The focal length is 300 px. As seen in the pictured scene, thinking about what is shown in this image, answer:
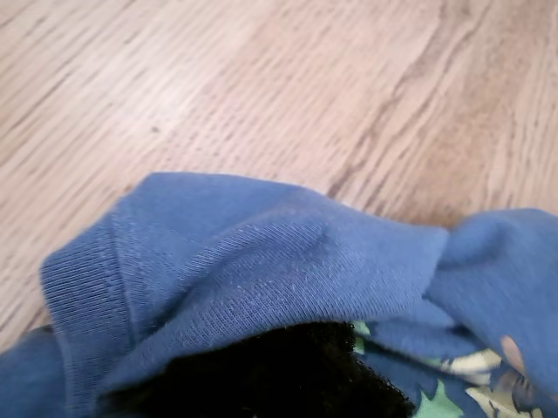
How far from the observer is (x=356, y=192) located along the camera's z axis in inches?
6.29

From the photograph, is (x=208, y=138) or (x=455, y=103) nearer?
(x=208, y=138)

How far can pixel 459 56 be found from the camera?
197 millimetres

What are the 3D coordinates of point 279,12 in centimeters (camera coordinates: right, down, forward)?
(0.0, -9.8, 15.2)

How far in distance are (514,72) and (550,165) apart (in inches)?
2.80

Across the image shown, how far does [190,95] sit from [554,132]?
0.843 feet

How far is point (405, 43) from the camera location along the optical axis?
18.2 centimetres

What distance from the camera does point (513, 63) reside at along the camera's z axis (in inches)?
8.44

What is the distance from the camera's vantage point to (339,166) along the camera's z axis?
15.8cm

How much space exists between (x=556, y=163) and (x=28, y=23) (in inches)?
12.40

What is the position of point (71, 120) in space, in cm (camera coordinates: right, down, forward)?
(-8.0, -3.3, 11.7)

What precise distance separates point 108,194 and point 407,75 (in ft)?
0.563

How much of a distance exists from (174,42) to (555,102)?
10.69 inches

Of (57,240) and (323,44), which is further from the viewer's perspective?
(323,44)

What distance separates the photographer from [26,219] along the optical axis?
11.0 cm

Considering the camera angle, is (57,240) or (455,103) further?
(455,103)

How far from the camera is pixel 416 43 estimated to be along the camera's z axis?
18.5 cm

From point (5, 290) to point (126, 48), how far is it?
0.103 meters

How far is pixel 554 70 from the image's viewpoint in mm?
231

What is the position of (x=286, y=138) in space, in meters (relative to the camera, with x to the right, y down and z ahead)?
(0.004, -0.034, 0.150)

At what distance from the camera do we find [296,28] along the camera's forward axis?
156 millimetres
